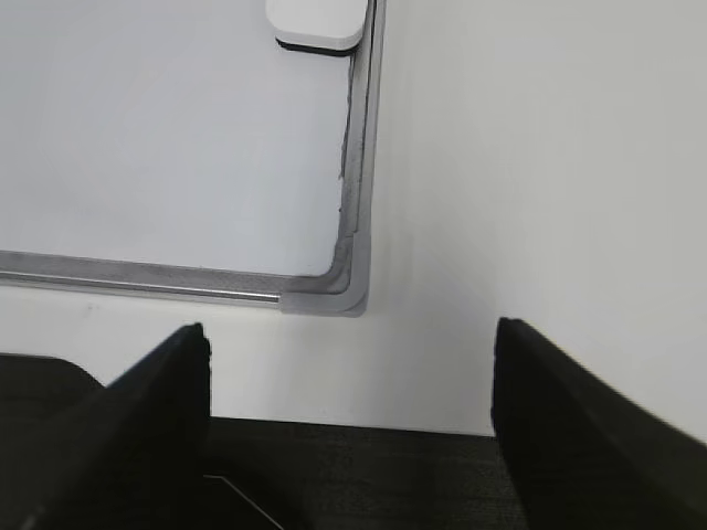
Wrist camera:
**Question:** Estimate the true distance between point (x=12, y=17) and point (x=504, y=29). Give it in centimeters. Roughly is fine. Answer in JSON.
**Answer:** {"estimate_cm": 33}

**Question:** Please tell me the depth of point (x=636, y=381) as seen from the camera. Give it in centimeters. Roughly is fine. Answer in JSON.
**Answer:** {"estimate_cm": 30}

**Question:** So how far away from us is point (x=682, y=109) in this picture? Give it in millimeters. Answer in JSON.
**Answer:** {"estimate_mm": 355}

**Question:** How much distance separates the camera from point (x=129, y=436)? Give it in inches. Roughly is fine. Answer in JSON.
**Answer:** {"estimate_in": 3}

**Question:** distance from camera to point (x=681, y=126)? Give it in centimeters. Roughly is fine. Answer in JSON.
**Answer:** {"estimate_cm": 35}

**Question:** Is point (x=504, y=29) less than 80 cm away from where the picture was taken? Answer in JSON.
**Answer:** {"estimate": true}

